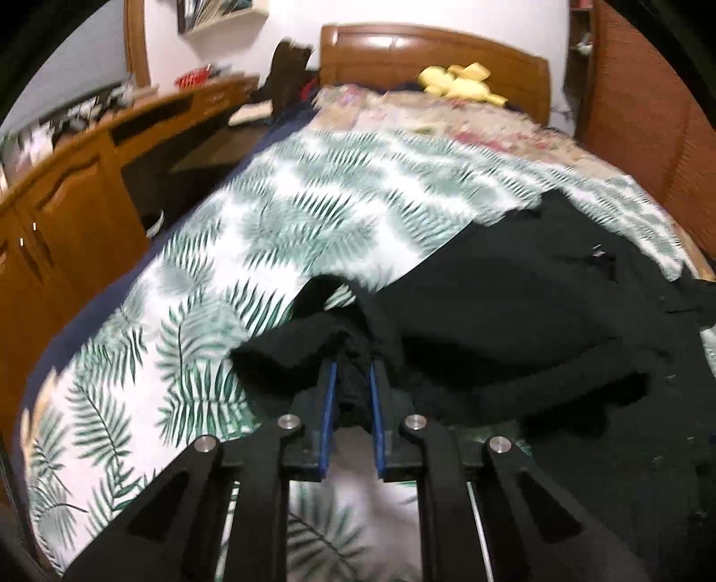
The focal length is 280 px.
Report the depth value at the spot at pixel (x=249, y=189).
(1) 0.42 m
(2) 0.89 m
(3) 1.88 m
(1)
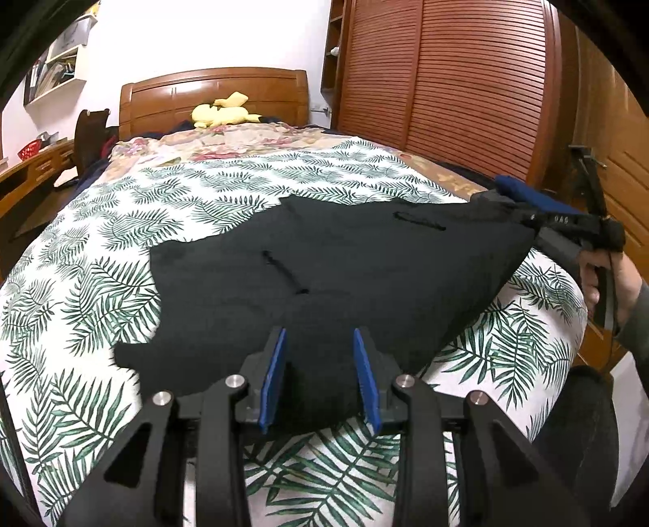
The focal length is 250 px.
Report the depth value at the spot at pixel (x=372, y=359).
(1) 0.26 m
(2) 0.15 m
(3) 0.05 m
(4) 0.09 m
(4)
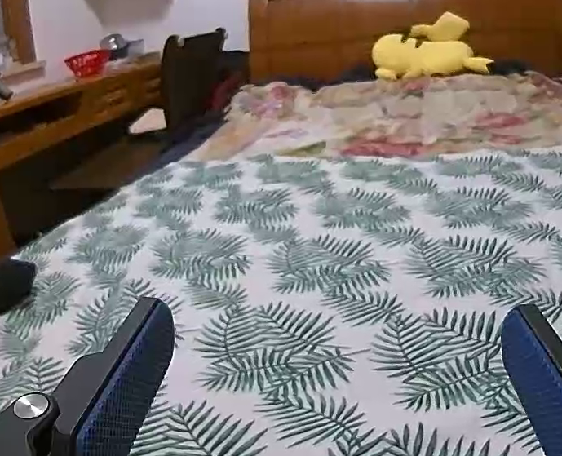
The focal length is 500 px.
Report the depth value at the spot at pixel (x=291, y=2).
(1) 1.46 m
(2) 2.07 m
(2)
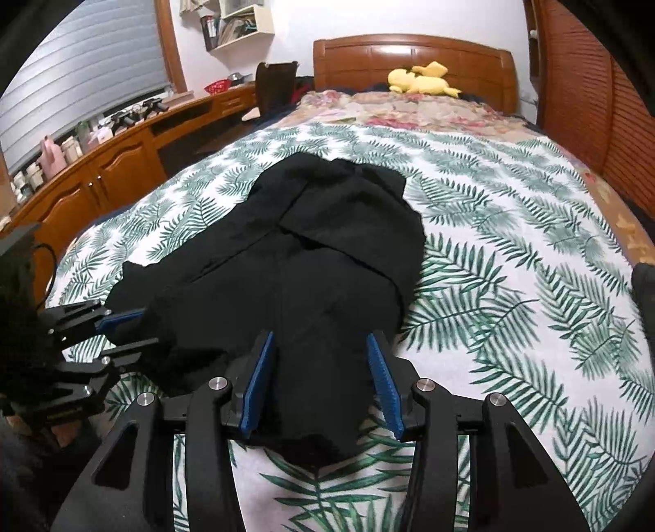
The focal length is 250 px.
Report the depth value at the spot at pixel (x=123, y=211).
(1) 0.56 m
(2) 1.09 m
(1)
